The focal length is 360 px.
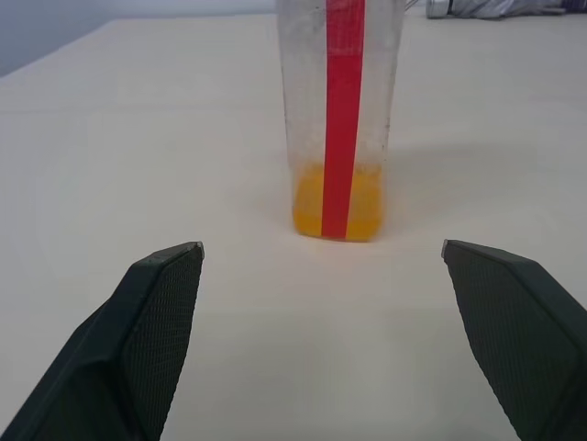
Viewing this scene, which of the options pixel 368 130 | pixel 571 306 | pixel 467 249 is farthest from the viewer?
pixel 368 130

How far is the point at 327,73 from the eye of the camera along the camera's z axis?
13.3 cm

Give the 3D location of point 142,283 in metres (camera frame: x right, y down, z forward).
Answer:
(-0.029, 0.012, 0.070)

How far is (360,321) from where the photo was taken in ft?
0.438

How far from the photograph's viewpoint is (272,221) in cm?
18.4

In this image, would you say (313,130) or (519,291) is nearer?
(519,291)

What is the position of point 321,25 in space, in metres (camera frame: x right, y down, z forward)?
(0.009, -0.067, 0.124)

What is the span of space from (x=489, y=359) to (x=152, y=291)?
7.3cm

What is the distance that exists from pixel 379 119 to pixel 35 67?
18.61 inches

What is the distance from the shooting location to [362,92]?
0.448 feet

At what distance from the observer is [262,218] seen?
18.7cm

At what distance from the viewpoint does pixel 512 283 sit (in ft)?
0.238

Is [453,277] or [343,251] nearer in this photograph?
[453,277]

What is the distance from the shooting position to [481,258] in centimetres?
8.4

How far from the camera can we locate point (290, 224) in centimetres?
18.2

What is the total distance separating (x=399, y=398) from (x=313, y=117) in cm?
10.4

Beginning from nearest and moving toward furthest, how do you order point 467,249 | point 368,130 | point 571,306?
point 571,306, point 467,249, point 368,130

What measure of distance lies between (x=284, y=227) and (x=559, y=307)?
0.128 meters

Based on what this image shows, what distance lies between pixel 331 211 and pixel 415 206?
50 millimetres

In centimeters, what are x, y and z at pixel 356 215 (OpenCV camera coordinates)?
(2.8, -0.3, 16.6)

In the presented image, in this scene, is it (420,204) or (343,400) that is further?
(420,204)

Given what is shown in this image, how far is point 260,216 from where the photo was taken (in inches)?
7.40

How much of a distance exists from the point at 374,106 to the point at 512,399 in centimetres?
10.6
